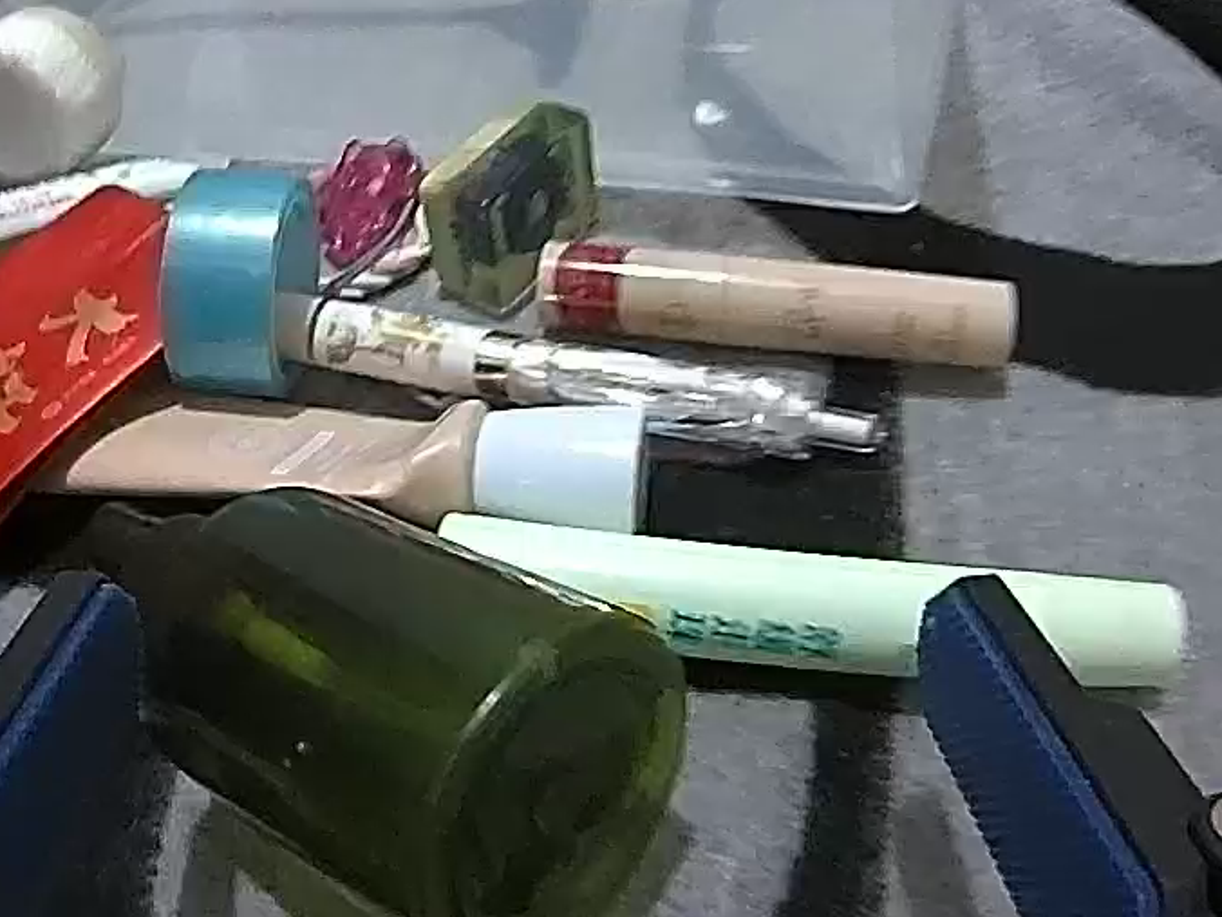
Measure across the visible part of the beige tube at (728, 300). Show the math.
True span ≈ 8.4 cm
Edge pixels: (537, 283), (1018, 328)
Apparent span = √((1018 − 537)² + (328 − 283)²) = 483 px
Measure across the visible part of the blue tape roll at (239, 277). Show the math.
True span ≈ 3.8 cm
Edge pixels: (234, 396), (247, 167)
Apparent span = √((247 − 234)² + (396 − 167)²) = 229 px
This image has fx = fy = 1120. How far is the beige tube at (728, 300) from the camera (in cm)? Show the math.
Depth = focal length × true span ÷ apparent span = 1120 × 8.4 ÷ 483 = 19.5 cm
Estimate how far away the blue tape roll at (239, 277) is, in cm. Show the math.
Depth = focal length × true span ÷ apparent span = 1120 × 3.8 ÷ 229 = 18.6 cm
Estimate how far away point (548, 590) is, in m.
0.109
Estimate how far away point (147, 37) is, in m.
0.233
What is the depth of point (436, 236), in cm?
20.6
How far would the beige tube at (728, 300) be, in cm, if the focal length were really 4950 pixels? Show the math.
Depth = focal length × true span ÷ apparent span = 4950 × 8.4 ÷ 483 = 86.1 cm
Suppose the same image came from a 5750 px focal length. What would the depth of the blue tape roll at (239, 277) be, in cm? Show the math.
Depth = focal length × true span ÷ apparent span = 5750 × 3.8 ÷ 229 = 95.4 cm
